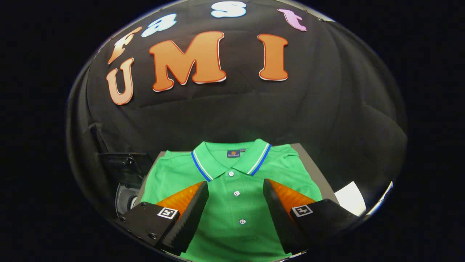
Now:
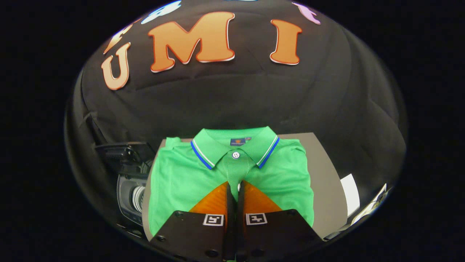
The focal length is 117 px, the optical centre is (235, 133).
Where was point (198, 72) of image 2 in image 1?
[195, 93]
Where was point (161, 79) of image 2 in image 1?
[162, 98]
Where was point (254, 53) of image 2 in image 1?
[244, 72]
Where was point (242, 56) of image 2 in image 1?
[233, 76]
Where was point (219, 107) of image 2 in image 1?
[215, 126]
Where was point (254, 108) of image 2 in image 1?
[248, 125]
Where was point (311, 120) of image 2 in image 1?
[307, 132]
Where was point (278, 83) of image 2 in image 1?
[269, 100]
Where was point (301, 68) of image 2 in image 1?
[290, 83]
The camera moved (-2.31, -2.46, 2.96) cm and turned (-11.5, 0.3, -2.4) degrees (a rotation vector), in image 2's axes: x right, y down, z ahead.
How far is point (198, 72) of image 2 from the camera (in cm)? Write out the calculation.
Same point in image 1: (195, 93)
Lens distortion: too large to triangulate
Estimated depth ≈ 42.5 cm
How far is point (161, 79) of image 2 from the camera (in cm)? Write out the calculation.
Same point in image 1: (162, 98)
Lens distortion: too large to triangulate
Estimated depth ≈ 40.5 cm
